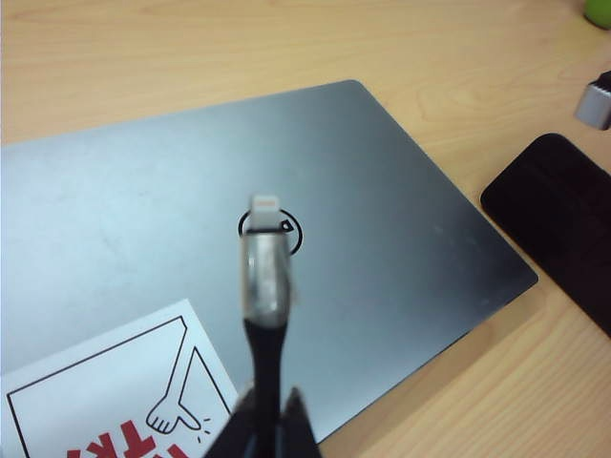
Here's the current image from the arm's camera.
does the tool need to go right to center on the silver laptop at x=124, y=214 no
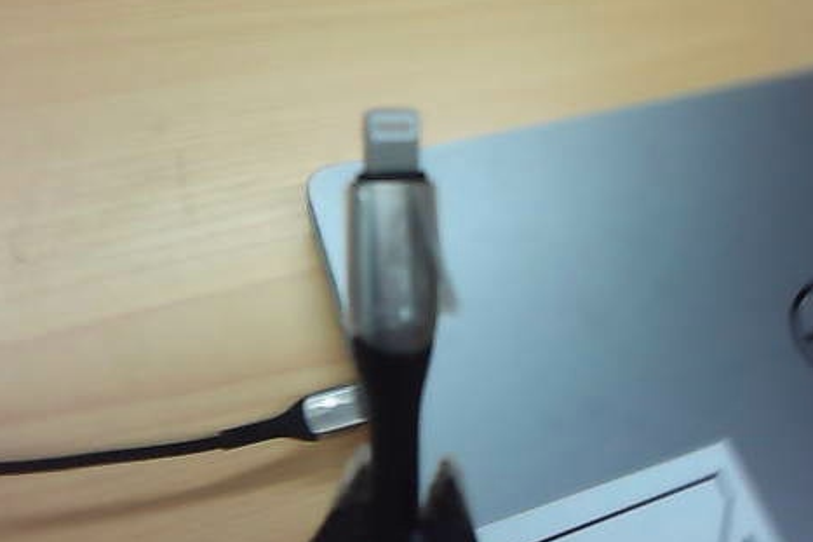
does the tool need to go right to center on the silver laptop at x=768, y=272 yes
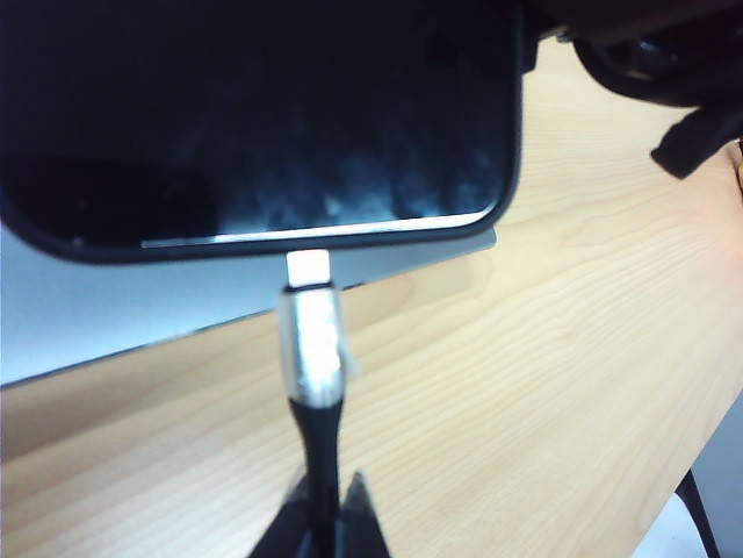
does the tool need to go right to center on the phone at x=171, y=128 no
